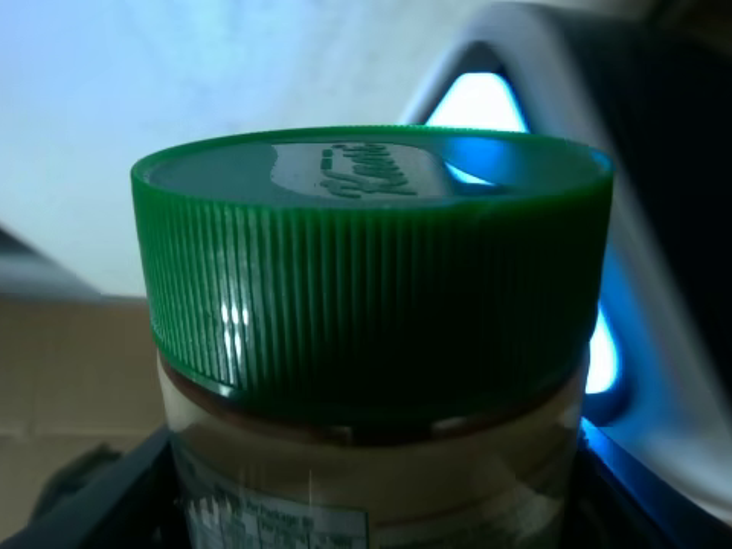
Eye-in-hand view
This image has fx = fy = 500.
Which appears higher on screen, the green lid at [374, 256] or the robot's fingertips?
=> the green lid at [374, 256]
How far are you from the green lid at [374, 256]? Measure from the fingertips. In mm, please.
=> 55
